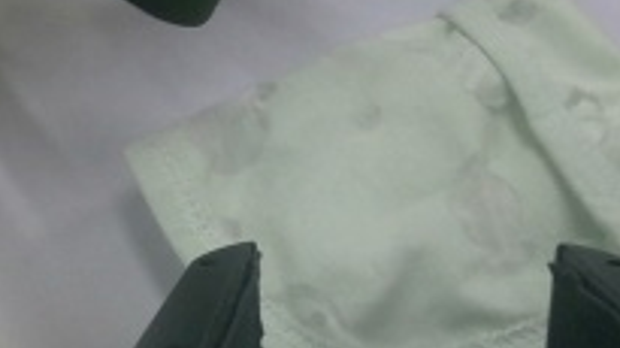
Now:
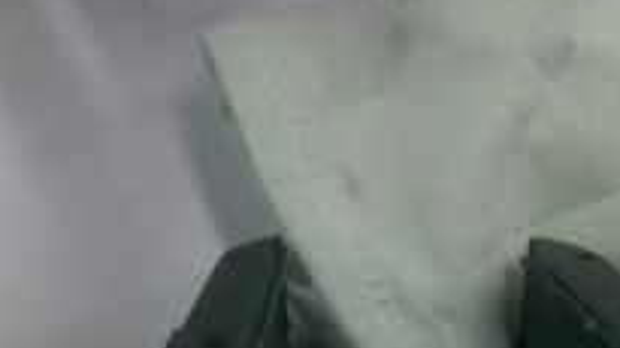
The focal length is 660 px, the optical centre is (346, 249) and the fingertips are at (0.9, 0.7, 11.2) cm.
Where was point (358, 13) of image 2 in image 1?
[228, 113]
